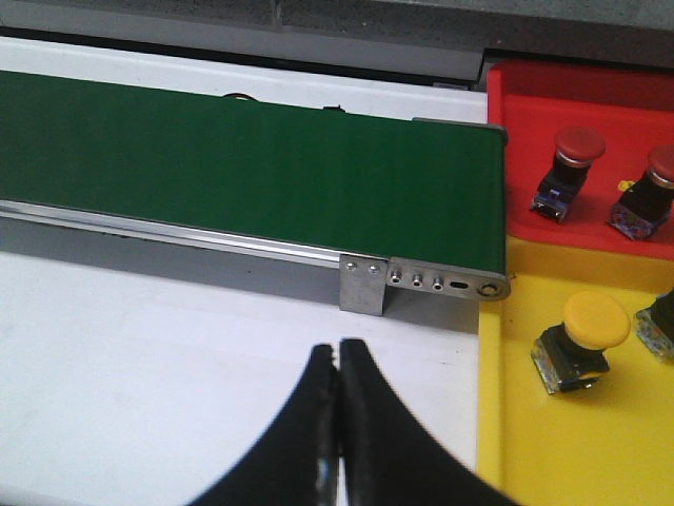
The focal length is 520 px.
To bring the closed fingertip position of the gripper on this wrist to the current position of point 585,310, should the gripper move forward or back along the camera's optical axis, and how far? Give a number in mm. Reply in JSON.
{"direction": "forward", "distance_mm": 192}

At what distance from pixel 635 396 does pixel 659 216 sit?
0.484ft

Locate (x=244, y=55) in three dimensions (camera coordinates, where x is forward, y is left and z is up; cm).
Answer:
(61.9, 10.5, 22.0)

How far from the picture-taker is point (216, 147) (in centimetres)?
41.7

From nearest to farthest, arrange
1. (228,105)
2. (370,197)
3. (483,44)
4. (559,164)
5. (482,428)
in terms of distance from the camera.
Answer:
(482,428), (370,197), (559,164), (228,105), (483,44)

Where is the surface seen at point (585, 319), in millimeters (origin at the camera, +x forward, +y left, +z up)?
(305, -146, -46)

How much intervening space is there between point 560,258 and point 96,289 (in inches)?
14.47

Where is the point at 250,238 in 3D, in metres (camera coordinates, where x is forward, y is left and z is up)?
(0.359, 0.058, 0.002)

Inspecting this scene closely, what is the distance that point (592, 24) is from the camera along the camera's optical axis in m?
0.491

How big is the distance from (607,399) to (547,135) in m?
0.278

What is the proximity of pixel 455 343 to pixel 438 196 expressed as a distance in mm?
109

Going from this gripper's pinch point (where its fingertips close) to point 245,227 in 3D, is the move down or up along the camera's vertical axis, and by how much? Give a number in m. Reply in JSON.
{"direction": "up", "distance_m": 0.042}

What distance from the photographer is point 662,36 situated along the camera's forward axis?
1.592ft

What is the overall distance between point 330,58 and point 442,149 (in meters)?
0.245

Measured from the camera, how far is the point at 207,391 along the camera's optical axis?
1.186 feet

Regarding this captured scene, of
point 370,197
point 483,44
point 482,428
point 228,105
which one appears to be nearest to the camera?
point 482,428

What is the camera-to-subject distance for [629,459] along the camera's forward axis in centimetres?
32.7

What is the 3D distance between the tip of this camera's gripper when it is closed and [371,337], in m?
0.275

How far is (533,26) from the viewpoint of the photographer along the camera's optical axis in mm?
505

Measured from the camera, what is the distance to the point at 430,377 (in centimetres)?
36.7

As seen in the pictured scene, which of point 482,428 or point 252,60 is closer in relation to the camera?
point 482,428

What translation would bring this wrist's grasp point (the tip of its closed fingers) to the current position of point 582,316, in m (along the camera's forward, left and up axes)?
(0.190, -0.143, -0.012)

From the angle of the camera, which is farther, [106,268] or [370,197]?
[106,268]

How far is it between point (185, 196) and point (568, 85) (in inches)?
16.32

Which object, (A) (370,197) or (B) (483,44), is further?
(B) (483,44)

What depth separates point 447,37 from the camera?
53.5 cm

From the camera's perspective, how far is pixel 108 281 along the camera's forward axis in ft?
1.386
